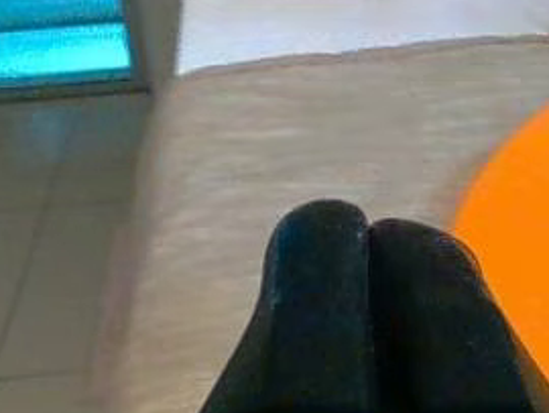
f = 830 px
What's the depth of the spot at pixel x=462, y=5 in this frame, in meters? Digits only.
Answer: 0.395
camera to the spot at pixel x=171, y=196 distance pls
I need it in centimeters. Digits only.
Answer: 24.9
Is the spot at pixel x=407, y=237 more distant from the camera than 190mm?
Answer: No
